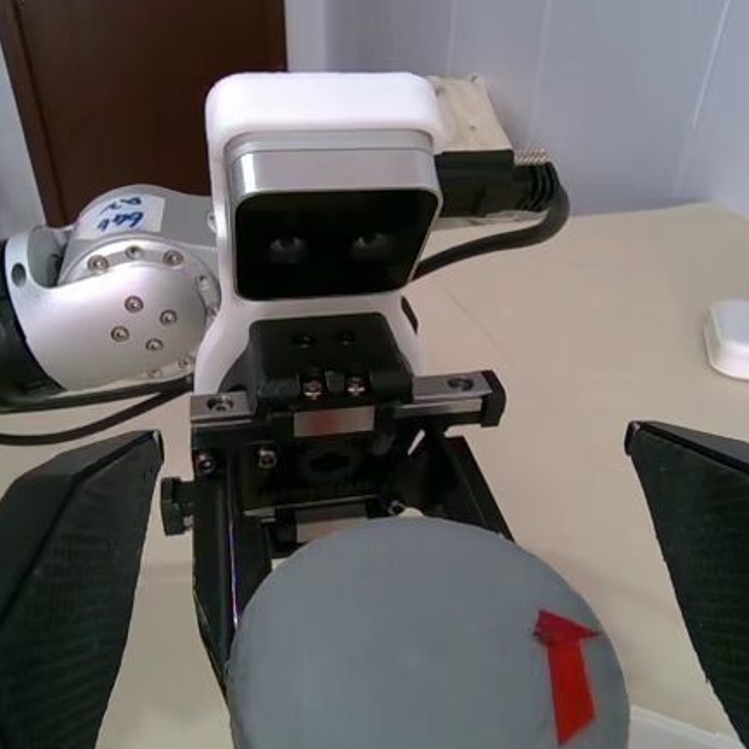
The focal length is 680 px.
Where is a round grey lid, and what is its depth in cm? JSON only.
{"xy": [388, 665], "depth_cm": 7.0}
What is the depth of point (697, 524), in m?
0.085
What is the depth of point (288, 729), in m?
0.066
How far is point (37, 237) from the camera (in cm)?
22.7
